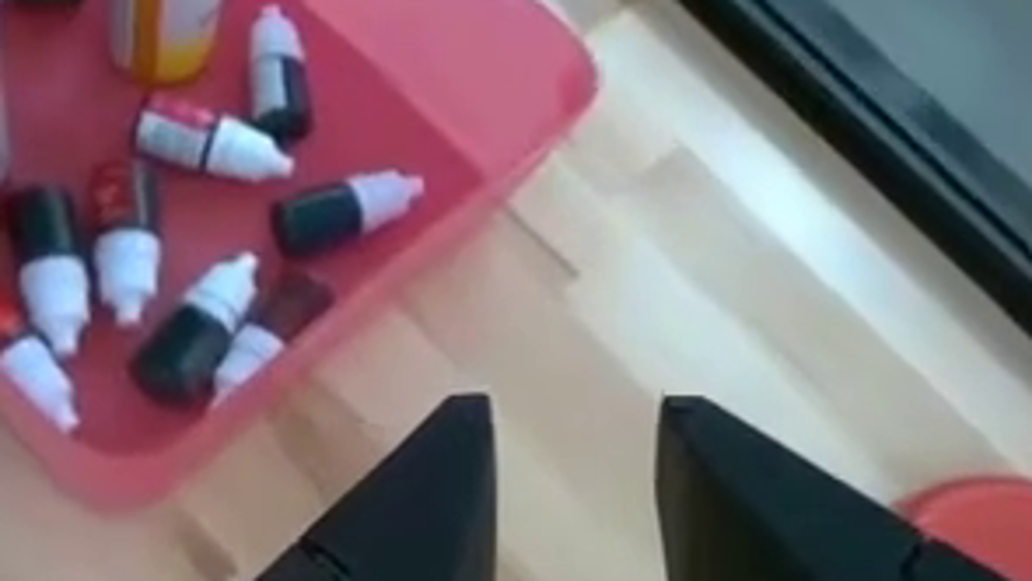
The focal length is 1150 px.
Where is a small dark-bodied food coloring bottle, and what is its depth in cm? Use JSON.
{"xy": [173, 362], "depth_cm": 30.8}
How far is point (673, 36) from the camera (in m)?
0.444
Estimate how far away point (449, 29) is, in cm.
37.8
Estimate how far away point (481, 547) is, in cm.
8.3
